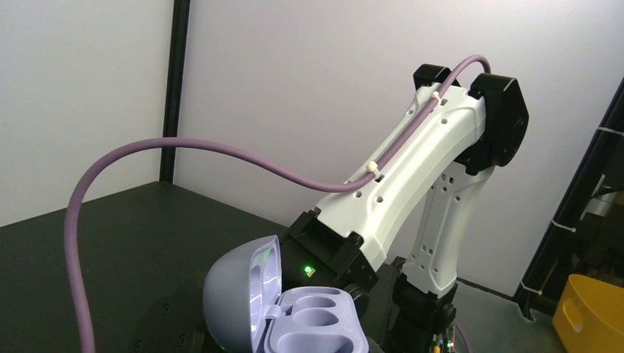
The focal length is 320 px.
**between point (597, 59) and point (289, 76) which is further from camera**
point (289, 76)

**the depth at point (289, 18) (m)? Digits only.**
0.760

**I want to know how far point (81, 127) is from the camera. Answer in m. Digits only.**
0.696

